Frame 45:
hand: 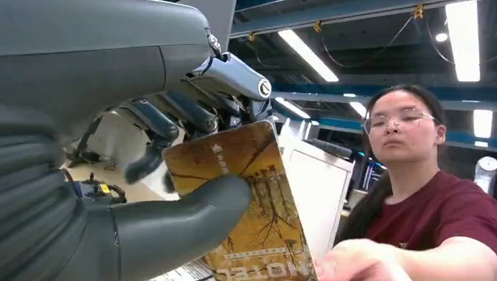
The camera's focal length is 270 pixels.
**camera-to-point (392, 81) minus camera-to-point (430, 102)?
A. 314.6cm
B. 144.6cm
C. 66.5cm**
A

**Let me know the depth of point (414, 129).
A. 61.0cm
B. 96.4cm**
A

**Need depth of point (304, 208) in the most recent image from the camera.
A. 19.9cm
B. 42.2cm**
B

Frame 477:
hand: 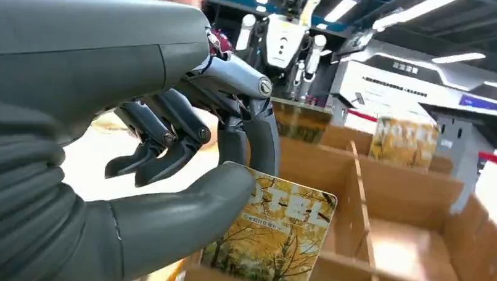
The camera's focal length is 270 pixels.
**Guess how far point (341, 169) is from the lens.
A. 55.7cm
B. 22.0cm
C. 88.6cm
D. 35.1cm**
B

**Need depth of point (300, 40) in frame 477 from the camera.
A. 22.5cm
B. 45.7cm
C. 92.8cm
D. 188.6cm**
D

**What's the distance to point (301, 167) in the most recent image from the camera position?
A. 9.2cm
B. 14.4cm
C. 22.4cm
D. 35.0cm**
C

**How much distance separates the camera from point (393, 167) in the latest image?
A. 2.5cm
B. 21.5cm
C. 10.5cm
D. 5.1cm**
B

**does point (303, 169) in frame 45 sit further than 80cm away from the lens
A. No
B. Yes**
A

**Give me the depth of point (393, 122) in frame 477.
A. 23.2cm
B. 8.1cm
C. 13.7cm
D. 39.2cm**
A

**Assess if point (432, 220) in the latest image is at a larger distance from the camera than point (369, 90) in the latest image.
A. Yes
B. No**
B

